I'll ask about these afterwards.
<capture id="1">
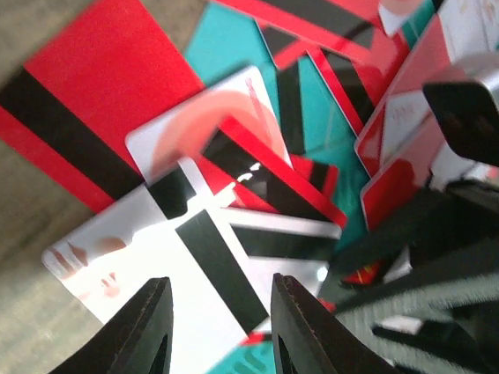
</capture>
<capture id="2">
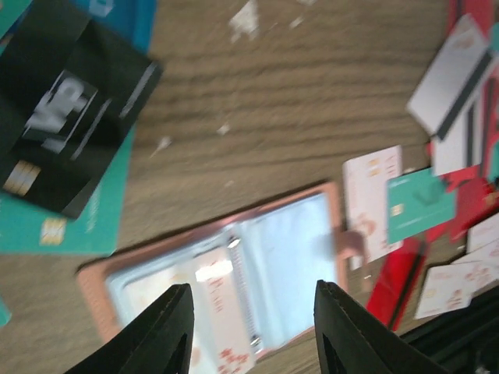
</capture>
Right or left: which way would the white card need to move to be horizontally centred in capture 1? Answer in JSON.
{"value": "right"}
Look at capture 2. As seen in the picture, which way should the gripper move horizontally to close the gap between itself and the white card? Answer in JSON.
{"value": "right"}
